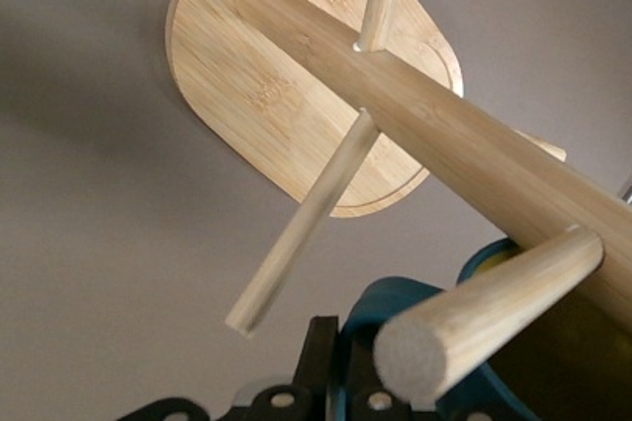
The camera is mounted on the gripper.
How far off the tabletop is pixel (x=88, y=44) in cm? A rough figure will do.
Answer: 0 cm.
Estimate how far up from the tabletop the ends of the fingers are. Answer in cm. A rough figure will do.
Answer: 19 cm.
